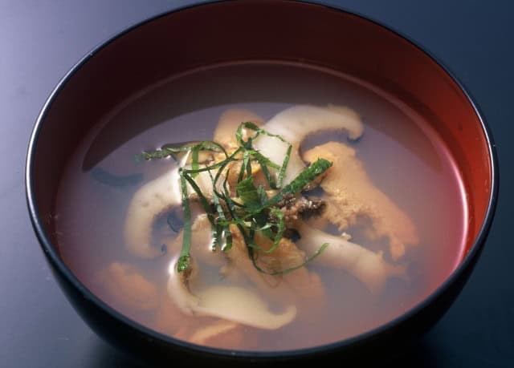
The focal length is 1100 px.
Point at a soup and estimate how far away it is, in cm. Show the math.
Location: (261, 206)
Opposite edges: (55, 209), (463, 206)
Size in pixels = √((463 - 55)² + (209 - 206)²) = 408 px
Physical size ≈ 10.0 cm
Distance from the camera = focal length · physical size / size in pixels = 1100 · 10.0 / 408 = 27.0 cm
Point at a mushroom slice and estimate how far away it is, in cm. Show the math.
Location: (224, 302)
Opposite edges: (168, 285), (290, 321)
Size in pixels = √((290 - 168)² + (321 - 285)²) = 127 px
Physical size ≈ 2.9 cm
Distance from the camera = focal length · physical size / size in pixels = 1100 · 2.9 / 127 = 25.1 cm
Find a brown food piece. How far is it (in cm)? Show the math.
Location: (361, 199)
Opposite edges: (314, 147), (405, 251)
Size in pixels = √((405 - 314)² + (251 - 147)²) = 138 px
Physical size ≈ 3.4 cm
Distance from the camera = focal length · physical size / size in pixels = 1100 · 3.4 / 138 = 27.1 cm
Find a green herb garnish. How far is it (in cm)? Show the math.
Location: (245, 189)
Opposite edges: (139, 155), (327, 244)
Size in pixels = √((327 - 139)² + (244 - 155)²) = 208 px
Physical size ≈ 5.0 cm
Distance from the camera = focal length · physical size / size in pixels = 1100 · 5.0 / 208 = 26.4 cm
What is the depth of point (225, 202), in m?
0.265
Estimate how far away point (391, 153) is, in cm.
28.5
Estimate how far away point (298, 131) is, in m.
0.287
